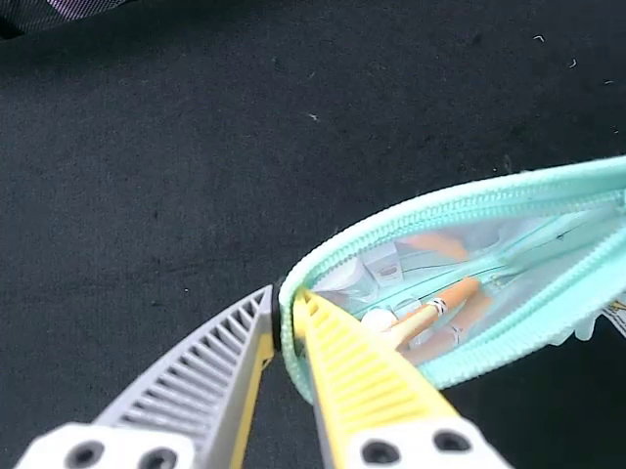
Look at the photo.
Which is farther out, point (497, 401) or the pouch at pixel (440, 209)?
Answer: point (497, 401)
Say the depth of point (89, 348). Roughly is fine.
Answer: 31 cm
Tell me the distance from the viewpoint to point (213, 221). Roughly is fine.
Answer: 32 cm
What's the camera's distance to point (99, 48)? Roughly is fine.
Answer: 36 cm
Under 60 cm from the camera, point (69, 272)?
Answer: yes
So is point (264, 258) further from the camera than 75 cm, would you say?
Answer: no
